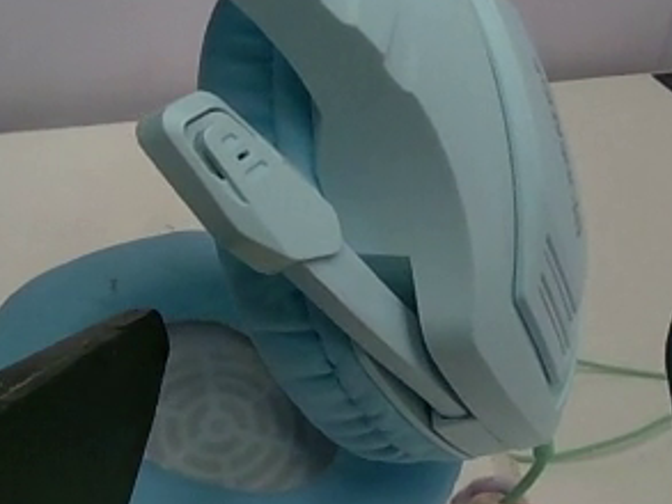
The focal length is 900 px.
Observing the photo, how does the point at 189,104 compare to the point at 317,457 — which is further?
the point at 317,457

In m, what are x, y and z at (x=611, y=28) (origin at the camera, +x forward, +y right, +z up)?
(0.906, 0.287, 0.233)

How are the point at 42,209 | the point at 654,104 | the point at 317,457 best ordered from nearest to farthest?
the point at 317,457 < the point at 42,209 < the point at 654,104

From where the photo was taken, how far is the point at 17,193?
0.681m

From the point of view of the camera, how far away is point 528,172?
5.99 inches

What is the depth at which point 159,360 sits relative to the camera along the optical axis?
0.516 ft

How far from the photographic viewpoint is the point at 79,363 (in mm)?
125

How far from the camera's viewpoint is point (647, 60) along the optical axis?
94.7 centimetres

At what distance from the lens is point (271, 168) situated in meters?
0.133

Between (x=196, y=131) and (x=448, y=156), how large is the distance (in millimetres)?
39

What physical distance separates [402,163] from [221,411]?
105 mm

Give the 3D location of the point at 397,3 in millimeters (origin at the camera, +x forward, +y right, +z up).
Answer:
(136, 10, 38)

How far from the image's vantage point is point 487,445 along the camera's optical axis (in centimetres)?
17.5

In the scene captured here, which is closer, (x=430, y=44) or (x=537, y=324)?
(x=430, y=44)

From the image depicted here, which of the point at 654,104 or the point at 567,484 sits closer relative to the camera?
the point at 567,484

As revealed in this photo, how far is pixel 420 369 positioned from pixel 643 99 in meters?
0.795

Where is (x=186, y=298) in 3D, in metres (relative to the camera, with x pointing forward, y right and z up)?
(0.238, -0.038, -0.012)

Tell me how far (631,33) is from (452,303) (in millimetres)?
859

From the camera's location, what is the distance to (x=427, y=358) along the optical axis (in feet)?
0.512

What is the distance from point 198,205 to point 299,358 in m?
0.041

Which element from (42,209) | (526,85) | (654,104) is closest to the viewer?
(526,85)

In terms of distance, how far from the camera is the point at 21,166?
709 millimetres

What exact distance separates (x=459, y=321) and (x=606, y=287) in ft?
1.663
